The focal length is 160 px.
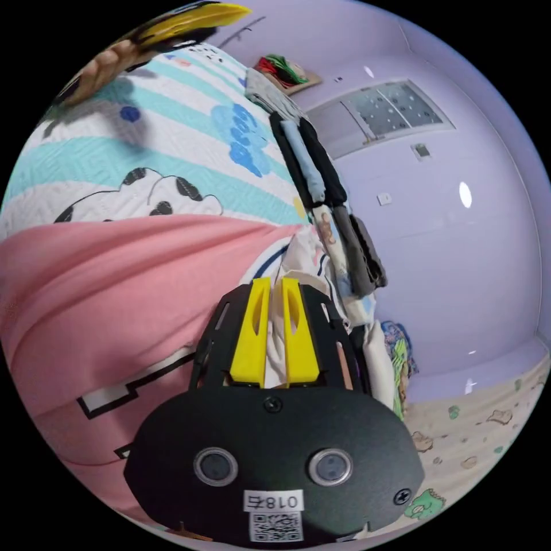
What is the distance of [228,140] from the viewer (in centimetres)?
17.6

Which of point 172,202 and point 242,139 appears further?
point 242,139

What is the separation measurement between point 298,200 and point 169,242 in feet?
0.981

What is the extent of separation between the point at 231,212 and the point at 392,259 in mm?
1107

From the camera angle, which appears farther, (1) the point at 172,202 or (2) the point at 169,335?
(1) the point at 172,202

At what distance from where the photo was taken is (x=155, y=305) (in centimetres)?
8.5

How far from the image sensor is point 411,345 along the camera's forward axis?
880 mm

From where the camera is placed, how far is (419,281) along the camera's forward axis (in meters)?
0.827

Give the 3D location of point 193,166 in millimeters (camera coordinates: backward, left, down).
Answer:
(-128, 87, -118)

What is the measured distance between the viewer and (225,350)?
68 mm

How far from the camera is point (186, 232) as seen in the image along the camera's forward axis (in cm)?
11.2

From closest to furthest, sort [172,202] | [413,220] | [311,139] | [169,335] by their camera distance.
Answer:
[169,335] → [172,202] → [311,139] → [413,220]

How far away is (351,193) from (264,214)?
42.05 inches

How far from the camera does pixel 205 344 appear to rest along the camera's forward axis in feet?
0.234

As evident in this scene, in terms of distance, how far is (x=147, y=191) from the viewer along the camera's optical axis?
0.091 m

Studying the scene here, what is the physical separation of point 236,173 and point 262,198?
2.11 inches

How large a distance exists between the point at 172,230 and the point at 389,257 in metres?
1.168

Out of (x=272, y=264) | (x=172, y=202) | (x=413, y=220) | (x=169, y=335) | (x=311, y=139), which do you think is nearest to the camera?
(x=169, y=335)

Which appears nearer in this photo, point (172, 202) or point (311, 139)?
point (172, 202)

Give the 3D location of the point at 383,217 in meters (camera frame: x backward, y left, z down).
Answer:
(-0.889, -0.701, -0.427)

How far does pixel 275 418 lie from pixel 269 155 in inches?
14.58

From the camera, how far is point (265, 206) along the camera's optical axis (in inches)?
8.72

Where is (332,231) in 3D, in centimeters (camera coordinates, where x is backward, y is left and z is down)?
(-32.8, -11.9, -11.1)
